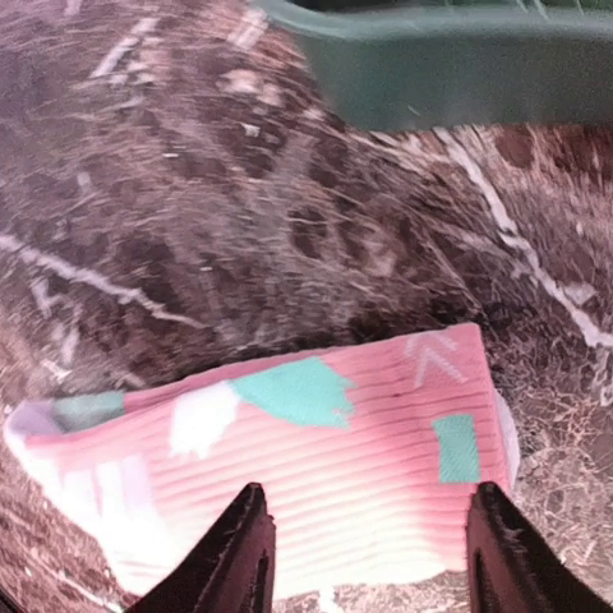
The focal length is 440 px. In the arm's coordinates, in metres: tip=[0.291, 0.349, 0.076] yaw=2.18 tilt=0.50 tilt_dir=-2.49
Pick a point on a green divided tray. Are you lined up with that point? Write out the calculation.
Green divided tray: at (432, 63)
Going straight down, the gripper lands at: (372, 475)
Offset right in the picture ≈ 0.016 m
Offset up in the picture ≈ 0.105 m
Picture right, in the arm's axes = (cos(yaw), sin(yaw)) = (cos(2.18), sin(2.18)) = (-0.572, 0.820)
Picture up, in the arm's axes = (-sin(yaw), cos(yaw)) = (-0.820, -0.572)
Move = offset right · picture right + offset up · picture up = 0.016 · (-0.572, 0.820) + 0.105 · (-0.820, -0.572) = (-0.095, -0.047) m
New position = tip + move = (0.291, 0.349) + (-0.095, -0.047) = (0.196, 0.302) m
Length of the move = √((-0.095)² + (-0.047)²) = 0.106 m
Lined up (within 0.02 m)? 0.106 ≥ 0.02, so no
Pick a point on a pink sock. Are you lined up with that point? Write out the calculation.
Pink sock: at (369, 443)
Going straight down, the gripper lands at: (372, 475)
Offset right in the picture ≈ -0.001 m
Offset up in the picture ≈ 0.011 m
Picture right, in the arm's axes = (cos(yaw), sin(yaw)) = (cos(2.18), sin(2.18)) = (-0.572, 0.820)
Picture up, in the arm's axes = (-sin(yaw), cos(yaw)) = (-0.820, -0.572)
Move = offset right · picture right + offset up · picture up = -0.001 · (-0.572, 0.820) + 0.011 · (-0.820, -0.572) = (-0.008, -0.007) m
New position = tip + move = (0.291, 0.349) + (-0.008, -0.007) = (0.283, 0.342) m
Length of the move = √((-0.008)² + (-0.007)²) = 0.011 m
Lined up (within 0.02 m)? 0.011 < 0.02, so yes
